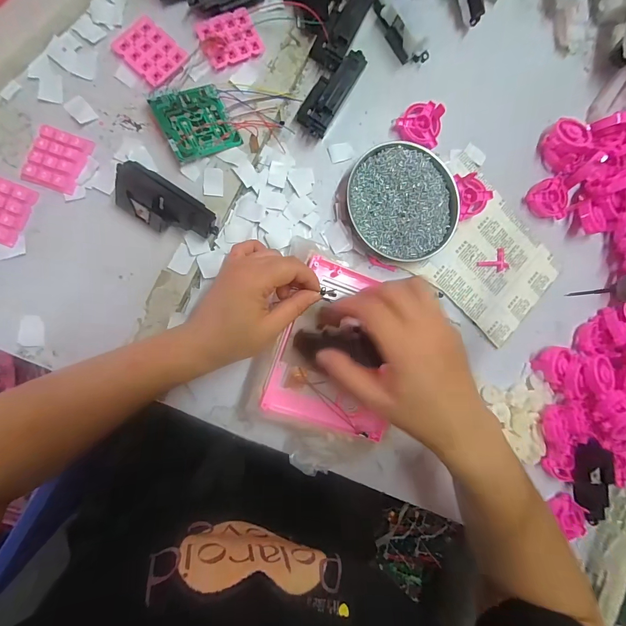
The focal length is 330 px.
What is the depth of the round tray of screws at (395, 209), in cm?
39.2
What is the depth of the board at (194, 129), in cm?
34.4
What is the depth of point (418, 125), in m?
0.388
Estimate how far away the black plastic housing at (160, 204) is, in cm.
32.4
